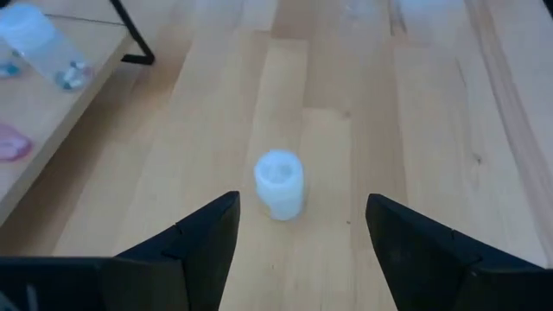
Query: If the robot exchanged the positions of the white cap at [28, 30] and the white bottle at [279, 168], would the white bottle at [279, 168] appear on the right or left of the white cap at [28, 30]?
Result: left
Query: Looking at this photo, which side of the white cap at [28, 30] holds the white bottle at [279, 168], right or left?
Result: right
